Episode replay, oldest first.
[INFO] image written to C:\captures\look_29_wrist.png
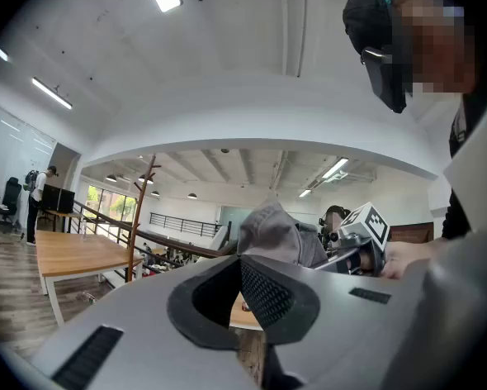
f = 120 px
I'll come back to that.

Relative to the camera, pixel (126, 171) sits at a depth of 4.63 m.
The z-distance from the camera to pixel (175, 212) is 6.13 m.
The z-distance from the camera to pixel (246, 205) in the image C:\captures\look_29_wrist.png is 5.95 m.
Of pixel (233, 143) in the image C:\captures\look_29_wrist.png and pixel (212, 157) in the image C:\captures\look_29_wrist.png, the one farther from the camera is pixel (212, 157) in the image C:\captures\look_29_wrist.png.
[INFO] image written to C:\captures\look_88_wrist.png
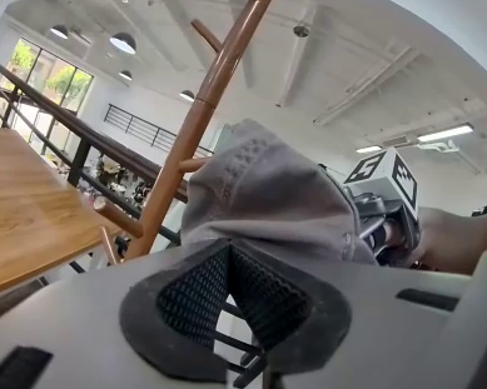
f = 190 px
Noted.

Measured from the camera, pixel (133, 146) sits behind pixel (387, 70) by 3.55 m.
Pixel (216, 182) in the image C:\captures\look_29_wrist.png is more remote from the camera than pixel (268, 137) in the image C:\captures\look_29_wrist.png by 5.01 m.
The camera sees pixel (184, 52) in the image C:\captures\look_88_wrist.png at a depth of 3.86 m.
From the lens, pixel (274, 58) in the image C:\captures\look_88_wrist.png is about 3.17 m away.
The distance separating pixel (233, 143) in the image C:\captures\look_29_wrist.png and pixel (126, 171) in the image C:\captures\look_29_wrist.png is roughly 6.48 m.
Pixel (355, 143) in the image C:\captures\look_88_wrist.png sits 5.06 m from the camera.
